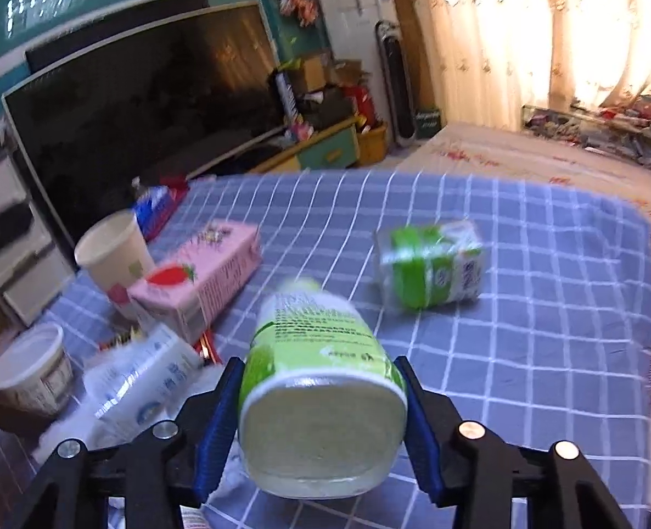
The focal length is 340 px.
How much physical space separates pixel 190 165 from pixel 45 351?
157.5 centimetres

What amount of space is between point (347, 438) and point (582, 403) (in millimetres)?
151

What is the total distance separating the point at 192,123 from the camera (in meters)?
1.547

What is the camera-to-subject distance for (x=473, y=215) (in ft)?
0.895

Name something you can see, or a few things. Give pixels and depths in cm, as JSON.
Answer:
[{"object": "small green bottle", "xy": [430, 266], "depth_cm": 19.5}, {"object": "green-labelled bottle", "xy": [320, 362], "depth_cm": 8.9}, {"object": "checked table", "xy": [540, 307], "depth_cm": 19.6}]

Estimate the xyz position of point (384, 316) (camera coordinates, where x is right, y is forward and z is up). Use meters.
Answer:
(0.040, 0.225, -0.035)

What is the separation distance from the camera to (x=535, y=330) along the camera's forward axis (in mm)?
185

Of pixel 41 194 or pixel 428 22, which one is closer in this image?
pixel 41 194

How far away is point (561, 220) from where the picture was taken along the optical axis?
24.0cm

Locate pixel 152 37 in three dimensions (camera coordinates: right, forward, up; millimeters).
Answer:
(-812, 1191, 1107)

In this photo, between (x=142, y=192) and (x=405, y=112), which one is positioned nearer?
(x=142, y=192)

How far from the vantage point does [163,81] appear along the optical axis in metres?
1.339

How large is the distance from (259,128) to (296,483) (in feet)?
6.554

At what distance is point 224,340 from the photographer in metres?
0.239

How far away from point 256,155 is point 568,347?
1739 mm

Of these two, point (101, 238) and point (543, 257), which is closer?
point (543, 257)

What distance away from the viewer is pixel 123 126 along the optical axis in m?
1.268

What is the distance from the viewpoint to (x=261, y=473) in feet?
0.294
